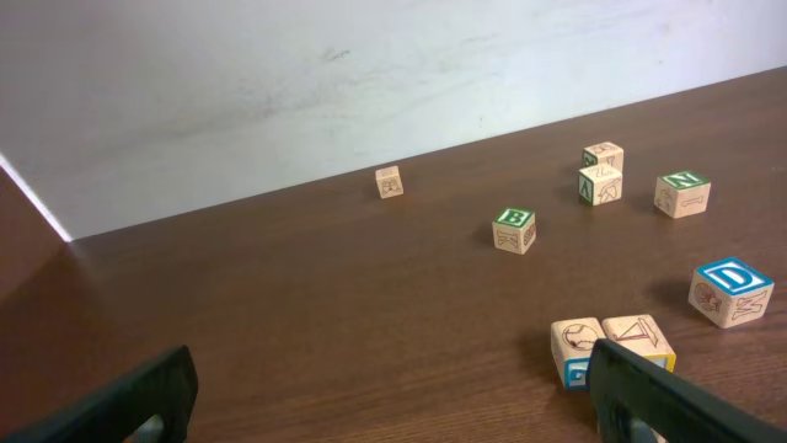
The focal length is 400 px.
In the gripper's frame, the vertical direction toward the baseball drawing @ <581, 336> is down.
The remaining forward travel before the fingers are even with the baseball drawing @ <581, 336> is 12 cm.
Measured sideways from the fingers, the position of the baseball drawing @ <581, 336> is 12 cm to the right.
